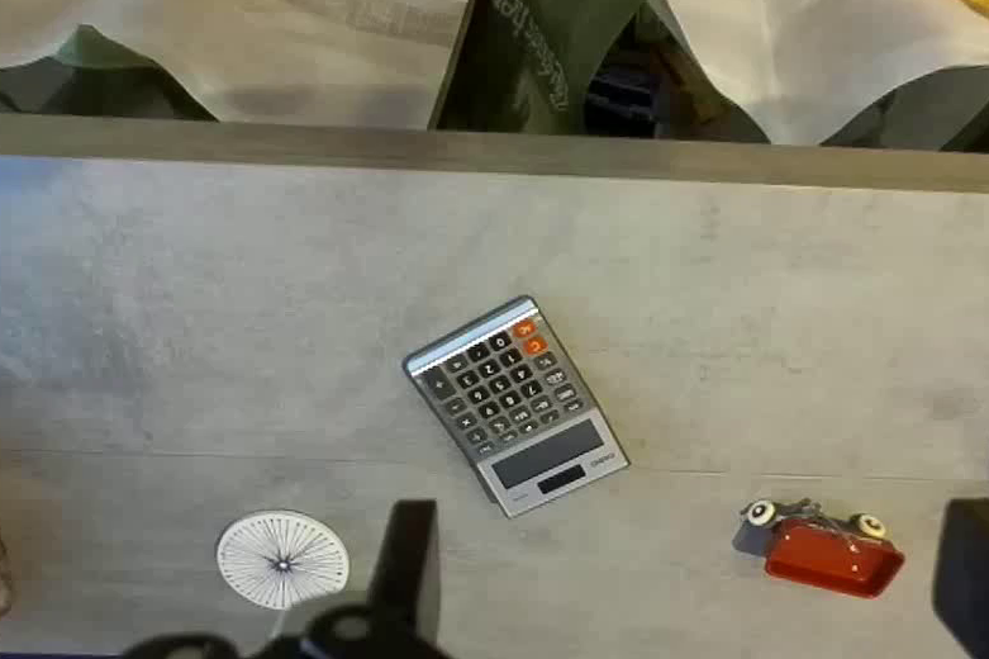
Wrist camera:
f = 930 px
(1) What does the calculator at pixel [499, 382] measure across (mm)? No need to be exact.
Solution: 102
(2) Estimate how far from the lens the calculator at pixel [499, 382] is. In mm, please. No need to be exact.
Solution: 635
